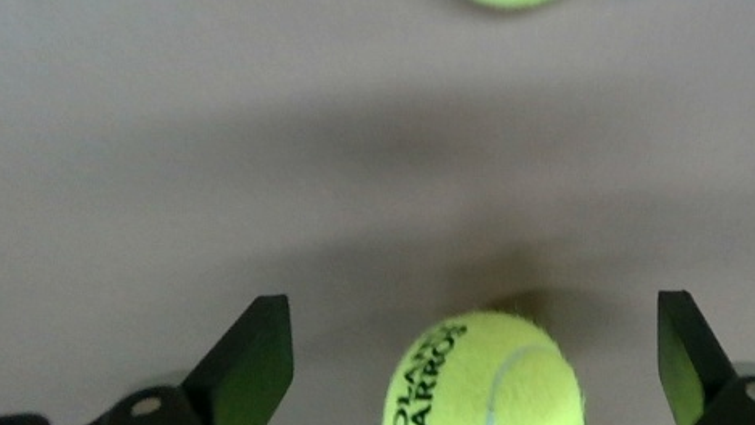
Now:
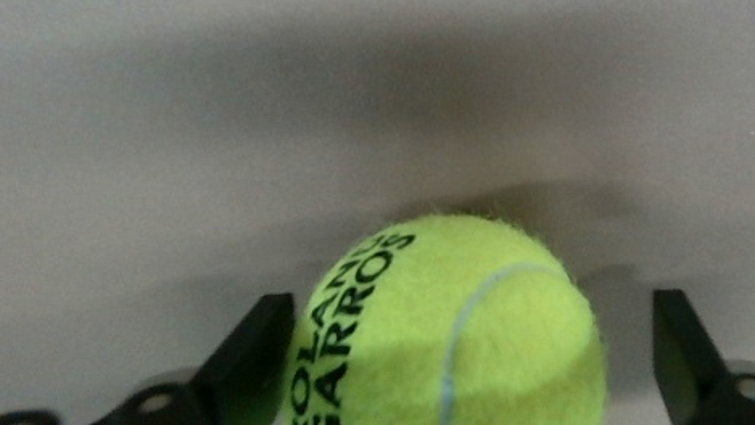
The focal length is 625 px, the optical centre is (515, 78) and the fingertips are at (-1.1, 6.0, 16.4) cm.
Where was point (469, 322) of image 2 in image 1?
[501, 380]
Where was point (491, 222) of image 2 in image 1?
[513, 318]
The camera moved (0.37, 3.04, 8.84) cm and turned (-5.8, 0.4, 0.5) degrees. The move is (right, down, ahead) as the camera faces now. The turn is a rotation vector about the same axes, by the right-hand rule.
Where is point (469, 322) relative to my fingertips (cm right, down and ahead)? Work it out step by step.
Match in image 1: (501, 380)
Lens distortion: small
Corrected for the turn = (501, 380) rotated by (5.8, -0.4, -0.5) degrees = (500, 306)
Disparity in x = 500 − 469 = 31 px
Pixels from centre = 500 − 515 = -15 px
Depth = (focal length × move right − pixels from centre × move ahead) ÷ disparity = (625 × 0.37 − (-15) × 8.84) ÷ 31 = (231.25 − (-132.6)) ÷ 31 = 363.85 ÷ 31 = 11.7 cm
Right of the camera = (x − centre x) × depth ÷ focal length = (469 − 515) × 11.7 ÷ 625 = -0.9 cm
Down from the camera = (y − centre y) × depth ÷ focal length = (322 − 78) × 11.7 ÷ 625 = 4.6 cm
From the fingertips = (right, down, depth) − fingertips = (-0.9, 4.6, 11.7) − (-1.1, 6.0, 16.4) = (0.2, -1.4, -4.7) cm
Would closing now pinch that exact spot? no
